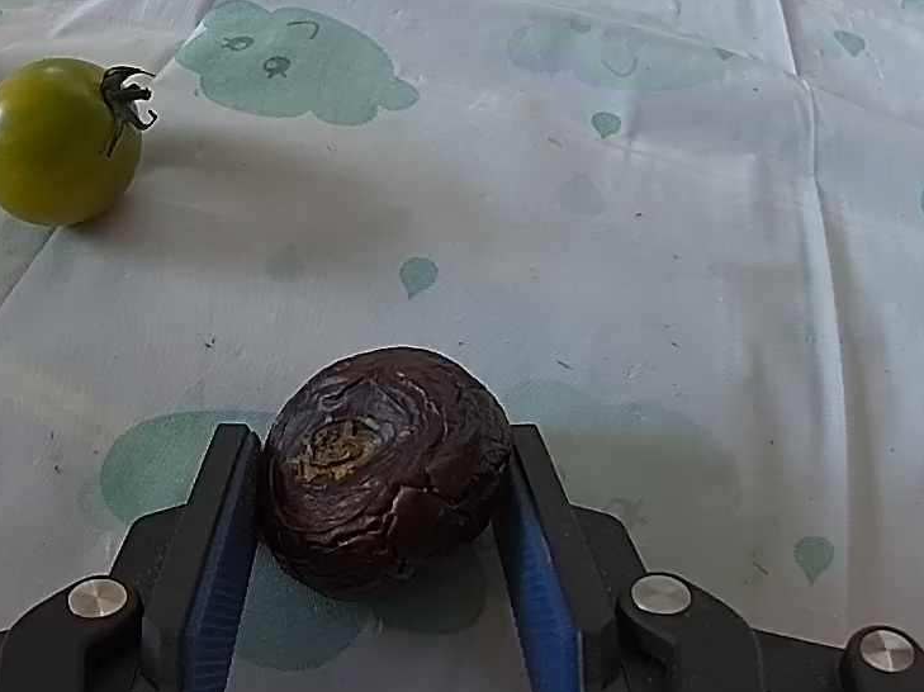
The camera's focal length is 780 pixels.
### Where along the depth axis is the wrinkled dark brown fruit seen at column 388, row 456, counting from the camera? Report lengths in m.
About 0.102 meters.

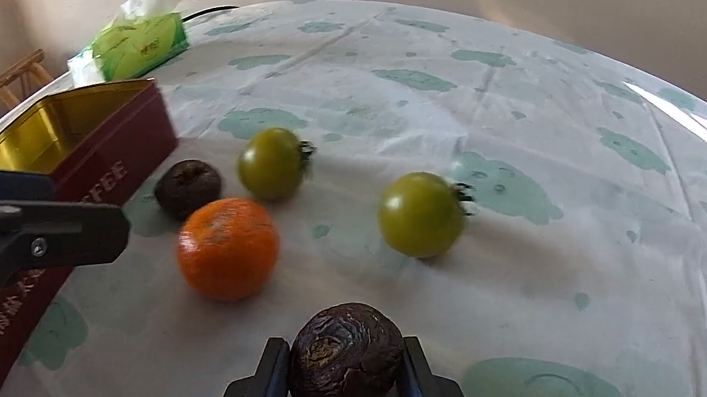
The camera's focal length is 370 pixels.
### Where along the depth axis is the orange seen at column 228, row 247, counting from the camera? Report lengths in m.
About 0.132 meters.

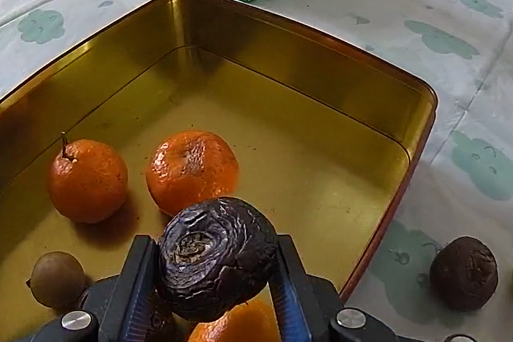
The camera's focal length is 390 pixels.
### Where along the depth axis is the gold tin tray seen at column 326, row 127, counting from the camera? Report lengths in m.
About 0.216 meters.

